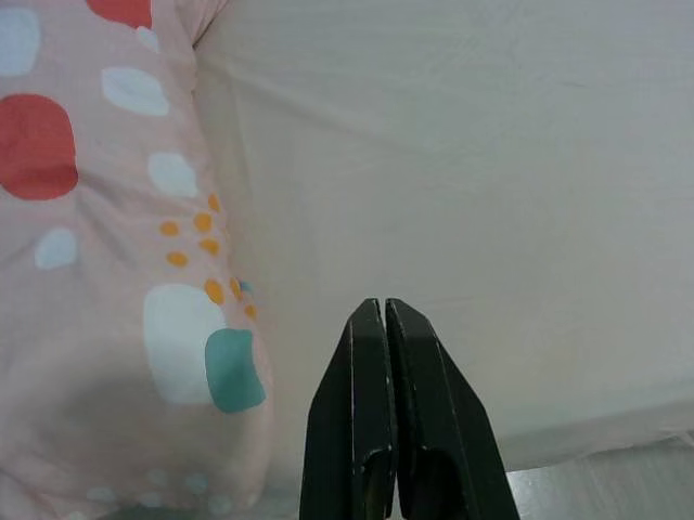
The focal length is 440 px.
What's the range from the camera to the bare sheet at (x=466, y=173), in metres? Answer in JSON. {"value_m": 0.417}
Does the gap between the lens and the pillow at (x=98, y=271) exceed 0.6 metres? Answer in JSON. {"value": false}
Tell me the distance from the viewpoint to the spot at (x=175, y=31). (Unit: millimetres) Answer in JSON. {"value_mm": 367}
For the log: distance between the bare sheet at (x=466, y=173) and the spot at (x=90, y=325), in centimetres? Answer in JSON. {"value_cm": 32.7}
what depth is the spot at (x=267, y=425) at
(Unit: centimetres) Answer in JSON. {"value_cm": 27.3}
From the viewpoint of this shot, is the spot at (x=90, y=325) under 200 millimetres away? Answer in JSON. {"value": false}
